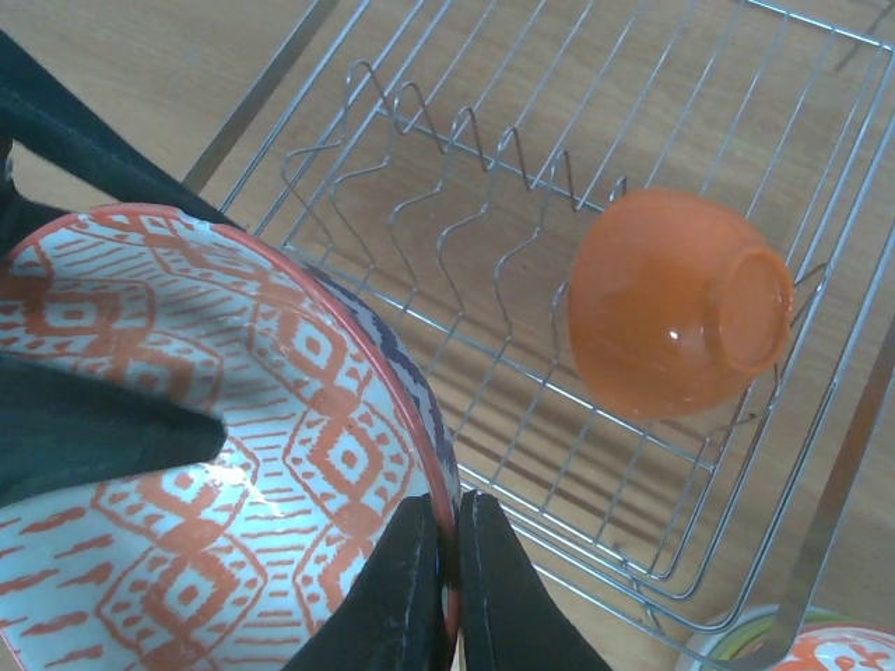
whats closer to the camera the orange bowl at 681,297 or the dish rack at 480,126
It's the orange bowl.
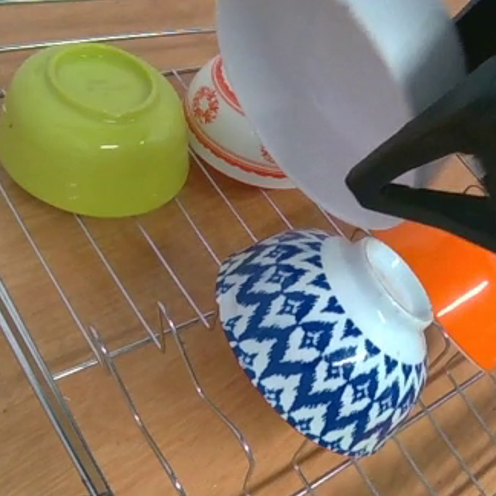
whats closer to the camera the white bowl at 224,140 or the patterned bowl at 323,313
It's the patterned bowl.
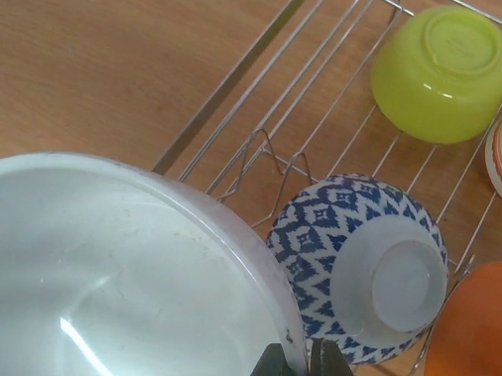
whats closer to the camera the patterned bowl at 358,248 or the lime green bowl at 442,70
It's the patterned bowl.
